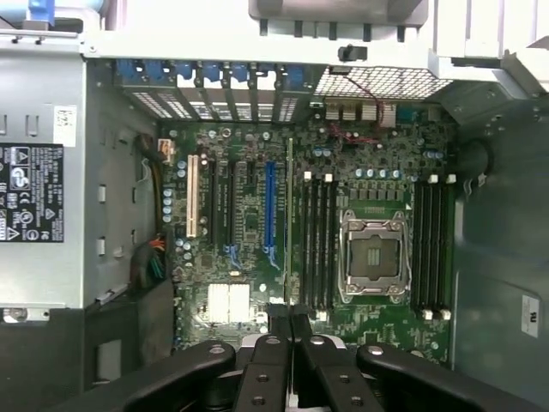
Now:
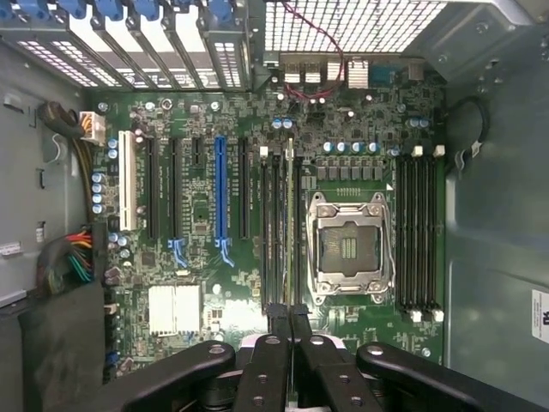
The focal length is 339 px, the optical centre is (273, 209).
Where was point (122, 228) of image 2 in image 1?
[188, 235]
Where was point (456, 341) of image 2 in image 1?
[460, 336]
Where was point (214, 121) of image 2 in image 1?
[265, 148]
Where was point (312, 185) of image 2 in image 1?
[345, 204]
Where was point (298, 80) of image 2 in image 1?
[336, 117]
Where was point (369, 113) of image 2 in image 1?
[393, 145]
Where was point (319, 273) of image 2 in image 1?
[348, 277]
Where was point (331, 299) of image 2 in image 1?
[357, 299]
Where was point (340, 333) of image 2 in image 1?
[364, 327]
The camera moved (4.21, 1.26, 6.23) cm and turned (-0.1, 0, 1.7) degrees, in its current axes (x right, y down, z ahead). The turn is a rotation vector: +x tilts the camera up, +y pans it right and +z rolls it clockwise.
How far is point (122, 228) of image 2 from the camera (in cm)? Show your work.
Match in image 1: (188, 235)
Lens distortion: small
Without the rotation = (188, 235) rotated by (0.1, 0, -1.7) degrees = (189, 237)
Disparity in x = 189 - 122 = 67 px
Pixels from centre = 189 - 273 = -84 px
Depth = (focal length * move right - pixels from centre * move ahead) / disparity = (339 * 4.21 - (-84) * 6.23) / 67 = (1427.19 - (-523.32)) / 67 = 1950.51 / 67 = 29.1 cm
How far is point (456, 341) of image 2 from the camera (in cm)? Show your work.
Match in image 1: (460, 336)
Lens distortion: small
Without the rotation = (460, 336) rotated by (0.1, 0, -1.7) degrees = (464, 330)
Disparity in y = 330 - 341 = -11 px
Pixels from centre = 330 - 209 = 121 px
Depth = (focal length * move down - pixels from centre * move ahead) / disparity = (339 * 1.26 - 121 * 6.23) / (-11) = (427.14 - 753.83) / (-11) = -326.69 / (-11) = 29.7 cm
